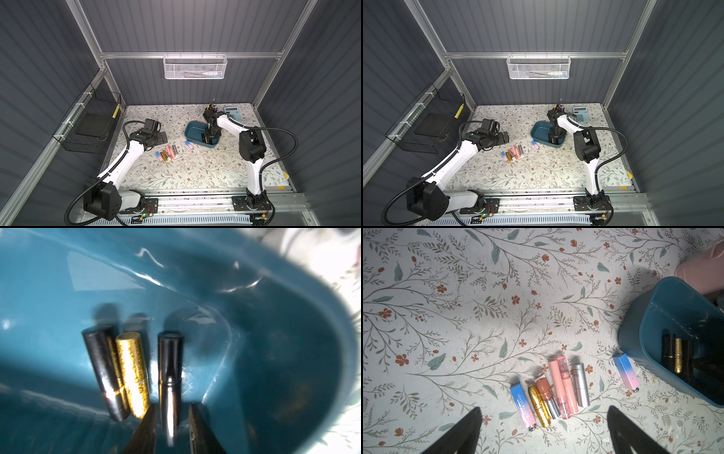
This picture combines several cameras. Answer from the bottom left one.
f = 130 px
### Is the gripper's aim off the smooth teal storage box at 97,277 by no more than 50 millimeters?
No.

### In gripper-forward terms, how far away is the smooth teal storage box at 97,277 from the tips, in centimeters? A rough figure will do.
Roughly 3 centimeters.

